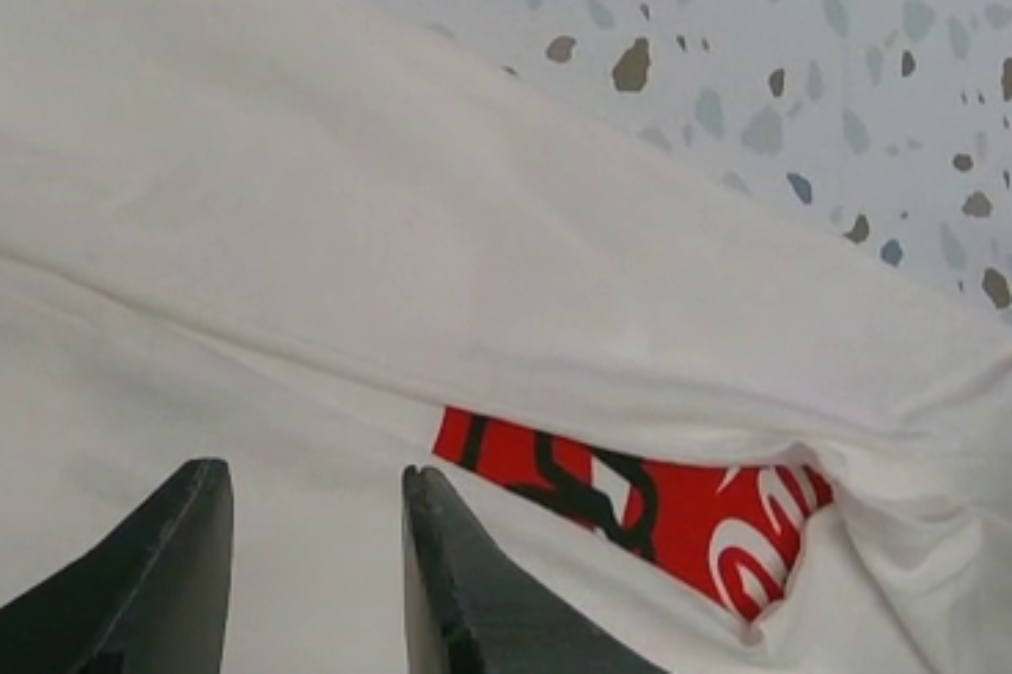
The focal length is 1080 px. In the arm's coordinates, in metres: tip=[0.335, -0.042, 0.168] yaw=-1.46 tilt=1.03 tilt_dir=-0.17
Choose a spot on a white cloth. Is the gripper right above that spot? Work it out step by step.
White cloth: at (59, 199)
Where the gripper would land: (84, 464)
Offset right in the image ≈ -0.010 m
Offset up in the image ≈ 0.072 m
Image right, in the arm's axes = (cos(yaw), sin(yaw)) = (cos(-1.46), sin(-1.46)) = (0.111, -0.994)
Image up, in the arm's axes = (-sin(yaw), cos(yaw)) = (0.994, 0.111)
Move = offset right × image right + offset up × image up = -0.010 × (0.111, -0.994) + 0.072 × (0.994, 0.111) = (0.070, 0.018) m
New position = tip + move = (0.335, -0.042) + (0.070, 0.018) = (0.405, -0.024) m
Distance to move = √(0.070² + 0.018²) = 0.072 m
Lined up (within 0.02 m)? 0.072 ≥ 0.02, so no
